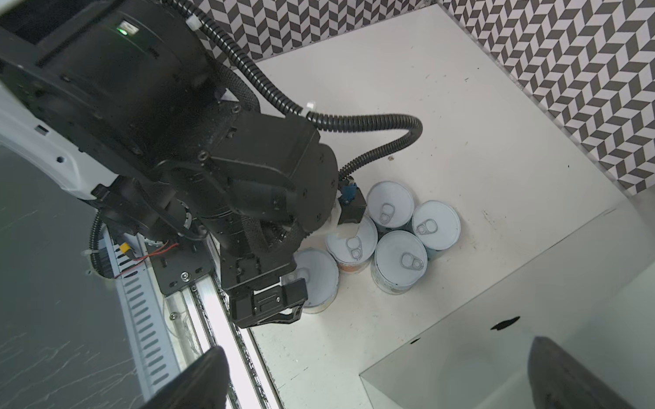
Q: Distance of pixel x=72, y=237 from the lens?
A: around 19.1 inches
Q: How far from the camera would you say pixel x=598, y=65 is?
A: around 18.9 inches
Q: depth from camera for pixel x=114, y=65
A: around 6.1 inches
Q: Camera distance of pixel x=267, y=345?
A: around 16.4 inches
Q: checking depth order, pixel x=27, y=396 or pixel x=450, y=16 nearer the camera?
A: pixel x=27, y=396
